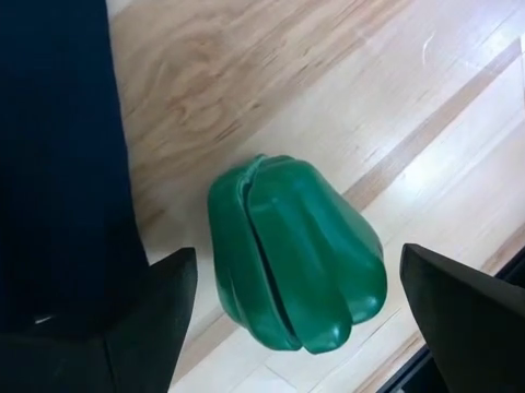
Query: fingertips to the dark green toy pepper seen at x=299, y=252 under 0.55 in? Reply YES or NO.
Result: NO.
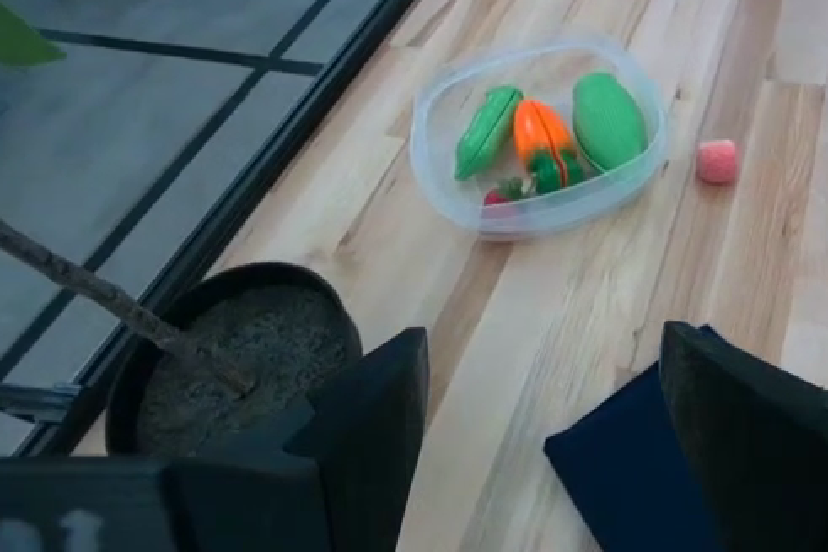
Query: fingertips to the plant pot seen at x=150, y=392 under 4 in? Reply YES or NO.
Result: NO.
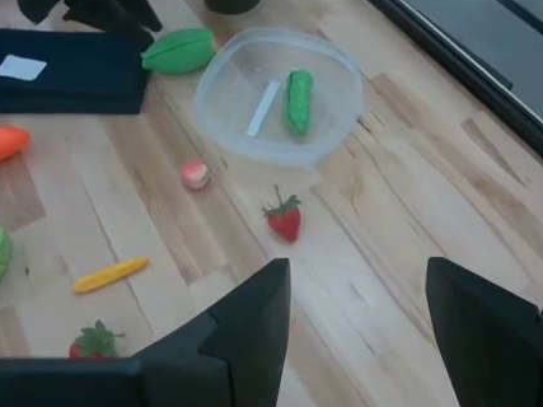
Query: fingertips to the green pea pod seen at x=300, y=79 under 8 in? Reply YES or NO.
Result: NO.
